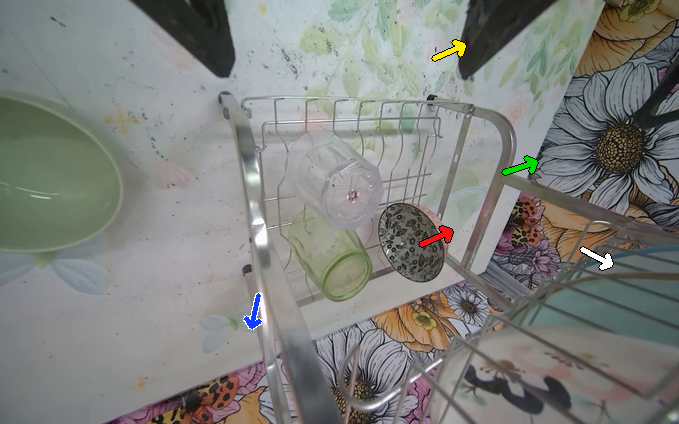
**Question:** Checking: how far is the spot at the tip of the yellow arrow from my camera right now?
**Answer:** ~88 mm

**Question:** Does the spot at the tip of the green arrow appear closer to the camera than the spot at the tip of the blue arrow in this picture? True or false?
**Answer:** False

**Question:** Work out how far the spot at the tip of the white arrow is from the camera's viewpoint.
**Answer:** ~142 mm

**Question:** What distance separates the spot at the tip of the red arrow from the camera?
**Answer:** ~604 mm

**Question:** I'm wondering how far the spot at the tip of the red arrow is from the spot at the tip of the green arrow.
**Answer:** ~369 mm

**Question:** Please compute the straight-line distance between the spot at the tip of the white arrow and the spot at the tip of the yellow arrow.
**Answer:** ~155 mm

